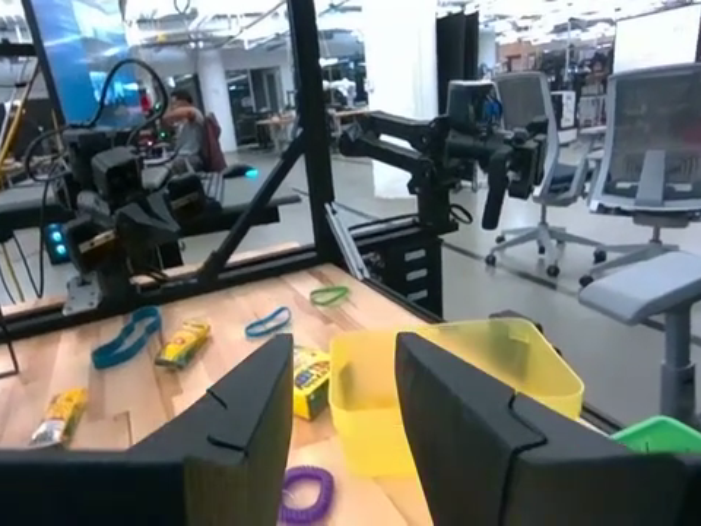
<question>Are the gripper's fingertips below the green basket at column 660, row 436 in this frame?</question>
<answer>no</answer>
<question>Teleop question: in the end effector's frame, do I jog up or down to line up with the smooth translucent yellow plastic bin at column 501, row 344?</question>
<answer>down</answer>
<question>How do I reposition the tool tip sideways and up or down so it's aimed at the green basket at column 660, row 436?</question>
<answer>0.222 m to the right; 0.152 m down</answer>
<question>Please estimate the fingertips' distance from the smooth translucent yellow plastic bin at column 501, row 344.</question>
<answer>around 0.391 m</answer>
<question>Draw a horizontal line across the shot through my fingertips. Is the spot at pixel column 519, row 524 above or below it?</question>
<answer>below</answer>
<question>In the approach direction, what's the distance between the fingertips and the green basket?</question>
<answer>around 0.153 m</answer>
